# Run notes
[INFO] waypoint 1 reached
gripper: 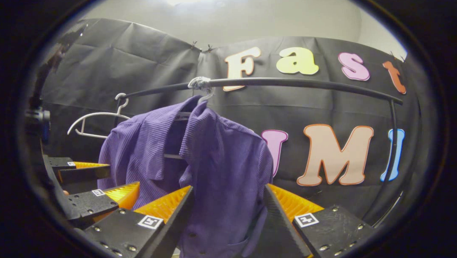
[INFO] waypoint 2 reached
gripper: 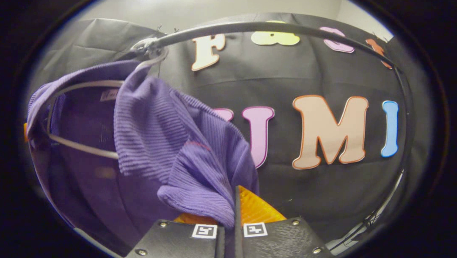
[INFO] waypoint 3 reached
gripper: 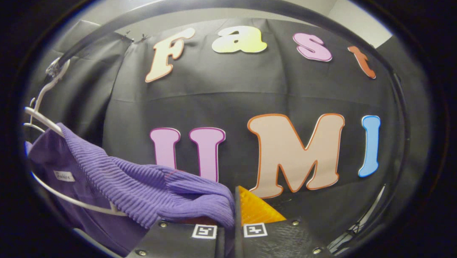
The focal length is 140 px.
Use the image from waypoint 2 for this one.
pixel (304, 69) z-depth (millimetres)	443
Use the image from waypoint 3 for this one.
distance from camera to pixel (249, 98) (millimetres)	424
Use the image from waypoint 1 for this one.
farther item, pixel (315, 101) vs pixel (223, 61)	pixel (223, 61)
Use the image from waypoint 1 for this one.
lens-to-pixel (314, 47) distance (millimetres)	582
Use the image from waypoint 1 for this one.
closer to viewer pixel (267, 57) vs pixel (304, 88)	pixel (304, 88)
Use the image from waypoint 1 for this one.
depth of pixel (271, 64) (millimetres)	707
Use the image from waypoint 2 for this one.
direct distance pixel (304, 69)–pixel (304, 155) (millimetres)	392
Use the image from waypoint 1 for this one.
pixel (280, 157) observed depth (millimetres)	576
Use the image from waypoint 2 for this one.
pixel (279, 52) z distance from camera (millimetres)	490
